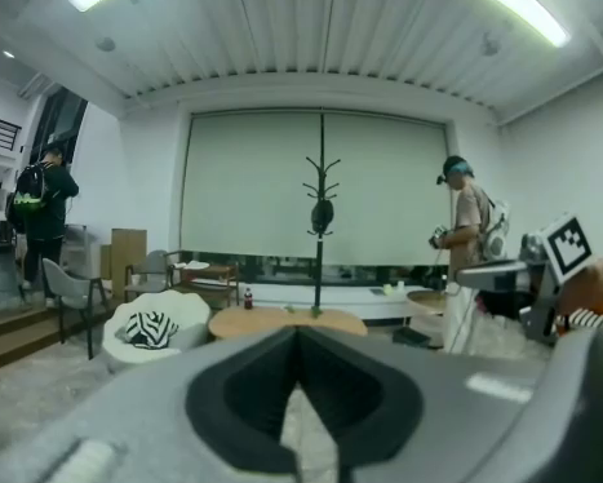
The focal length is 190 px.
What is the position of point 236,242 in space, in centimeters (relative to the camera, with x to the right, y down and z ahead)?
(-75.1, 1.2, 219.7)

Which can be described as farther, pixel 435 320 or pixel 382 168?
pixel 382 168

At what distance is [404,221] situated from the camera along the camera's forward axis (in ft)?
7.16

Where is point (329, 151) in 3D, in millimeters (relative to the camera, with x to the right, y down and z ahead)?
(341, -1048, 2132)

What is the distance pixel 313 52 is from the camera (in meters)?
1.50

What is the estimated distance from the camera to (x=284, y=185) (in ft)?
7.08

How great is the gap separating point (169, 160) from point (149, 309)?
5.493ft

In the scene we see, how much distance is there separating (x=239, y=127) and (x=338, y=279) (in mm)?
2280

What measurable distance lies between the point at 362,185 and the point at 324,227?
2.879ft

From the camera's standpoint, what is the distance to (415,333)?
135.2cm

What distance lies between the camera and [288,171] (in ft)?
7.05

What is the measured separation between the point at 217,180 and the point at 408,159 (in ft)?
7.76

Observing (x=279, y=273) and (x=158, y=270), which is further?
(x=279, y=273)

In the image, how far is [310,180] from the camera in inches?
84.96

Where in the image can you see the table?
(287, 320)

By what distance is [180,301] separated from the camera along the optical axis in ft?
4.96

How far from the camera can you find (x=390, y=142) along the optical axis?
212.9 cm

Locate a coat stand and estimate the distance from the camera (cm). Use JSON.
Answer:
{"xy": [320, 213], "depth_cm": 166.4}
